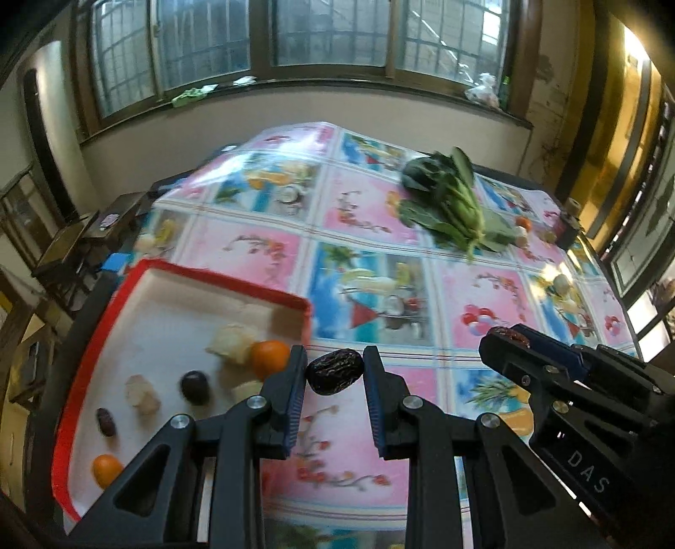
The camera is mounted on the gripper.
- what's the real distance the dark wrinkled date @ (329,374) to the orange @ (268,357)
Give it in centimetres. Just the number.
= 7.9
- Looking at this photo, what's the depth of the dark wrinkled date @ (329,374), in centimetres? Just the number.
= 10.6
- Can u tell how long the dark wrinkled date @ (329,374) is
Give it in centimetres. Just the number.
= 2.6
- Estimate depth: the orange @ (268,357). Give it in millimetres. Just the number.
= 171
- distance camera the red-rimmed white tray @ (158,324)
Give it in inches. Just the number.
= 8.0
